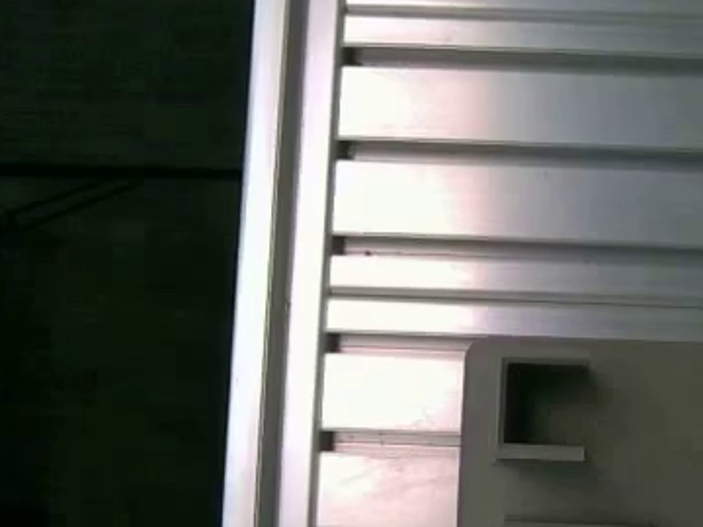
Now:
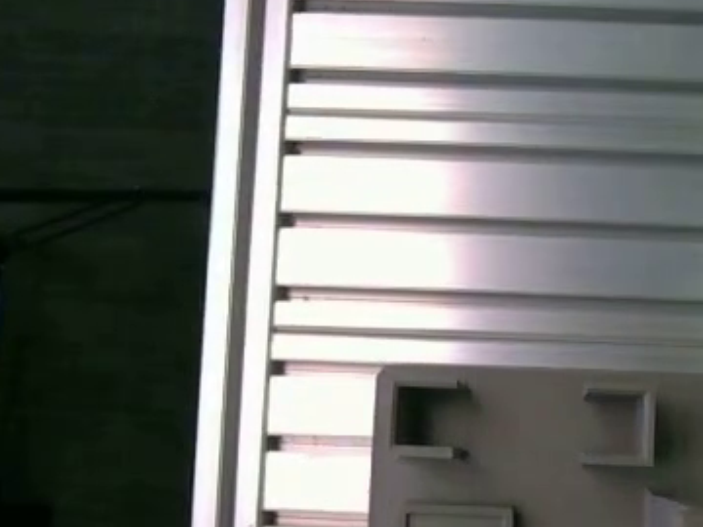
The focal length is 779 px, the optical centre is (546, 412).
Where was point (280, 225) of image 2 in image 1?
[336, 158]
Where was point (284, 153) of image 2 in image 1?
[340, 65]
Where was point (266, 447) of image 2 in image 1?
[319, 446]
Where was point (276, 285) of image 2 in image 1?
[331, 236]
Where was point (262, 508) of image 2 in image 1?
[314, 526]
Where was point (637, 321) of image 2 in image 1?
out of view
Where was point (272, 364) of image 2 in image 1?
[326, 337]
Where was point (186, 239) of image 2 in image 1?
[195, 221]
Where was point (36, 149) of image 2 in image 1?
[33, 124]
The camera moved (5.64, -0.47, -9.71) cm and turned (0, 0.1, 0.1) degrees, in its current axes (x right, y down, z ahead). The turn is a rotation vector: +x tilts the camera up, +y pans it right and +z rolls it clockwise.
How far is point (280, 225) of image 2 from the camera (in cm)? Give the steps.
Same point in image 1: (336, 158)
Lens distortion: small
Corrected for the turn = (336, 158) rotated by (0, -0.1, -0.1) degrees = (334, 158)
Disparity in y = 158 − 225 = -67 px
Pixels from centre = 158 − 412 = -254 px
Depth = (focal length × move down − pixels from centre × move ahead) ÷ disparity = (779 × (-0.47) − (-254) × (-9.71)) ÷ (-67) = (-366.13 − 2466.34) ÷ (-67) = -2832.47 ÷ (-67) = 42.3 cm
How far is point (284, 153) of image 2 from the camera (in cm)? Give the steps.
Same point in image 1: (340, 65)
Lens distortion: small
Corrected for the turn = (340, 65) rotated by (0, -0.1, -0.1) degrees = (338, 65)
Disparity in y = 65 − 153 = -88 px
Pixels from centre = 65 − 412 = -347 px
Depth = (focal length × move down − pixels from centre × move ahead) ÷ disparity = (779 × (-0.47) − (-347) × (-9.71)) ÷ (-88) = (-366.13 − 3369.37) ÷ (-88) = -3735.5 ÷ (-88) = 42.4 cm
